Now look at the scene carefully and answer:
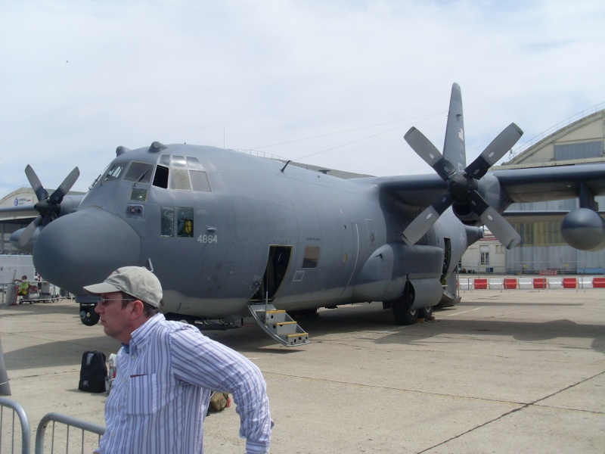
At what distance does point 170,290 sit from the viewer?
1025 cm

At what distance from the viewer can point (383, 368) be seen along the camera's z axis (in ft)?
32.3

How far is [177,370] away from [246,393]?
334mm

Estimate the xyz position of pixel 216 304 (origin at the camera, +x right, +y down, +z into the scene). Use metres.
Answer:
(-1.62, 1.46, 11.14)

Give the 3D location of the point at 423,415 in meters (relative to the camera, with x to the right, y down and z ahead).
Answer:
(1.39, 2.17, 6.80)

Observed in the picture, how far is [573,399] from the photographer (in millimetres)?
7426

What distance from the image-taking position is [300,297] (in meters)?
13.1

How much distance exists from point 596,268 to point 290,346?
53.7 metres

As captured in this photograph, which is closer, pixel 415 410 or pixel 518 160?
pixel 415 410

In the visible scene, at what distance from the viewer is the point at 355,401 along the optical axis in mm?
7516

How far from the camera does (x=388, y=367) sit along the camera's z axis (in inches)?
391

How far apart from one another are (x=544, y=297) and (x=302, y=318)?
48.8ft

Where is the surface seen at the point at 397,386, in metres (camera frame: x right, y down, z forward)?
(1.35, 2.26, 8.39)

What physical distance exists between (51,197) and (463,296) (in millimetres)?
20067

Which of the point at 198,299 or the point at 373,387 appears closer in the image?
the point at 373,387

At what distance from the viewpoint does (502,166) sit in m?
56.4

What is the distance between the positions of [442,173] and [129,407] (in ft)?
43.9

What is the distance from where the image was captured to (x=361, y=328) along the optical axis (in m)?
16.0

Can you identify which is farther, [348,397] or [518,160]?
[518,160]

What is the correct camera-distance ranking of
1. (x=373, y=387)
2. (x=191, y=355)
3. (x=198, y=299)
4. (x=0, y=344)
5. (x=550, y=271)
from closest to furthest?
(x=191, y=355), (x=0, y=344), (x=373, y=387), (x=198, y=299), (x=550, y=271)

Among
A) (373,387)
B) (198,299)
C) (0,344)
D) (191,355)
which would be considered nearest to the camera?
(191,355)

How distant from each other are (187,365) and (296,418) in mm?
4445

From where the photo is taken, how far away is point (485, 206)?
48.5 feet
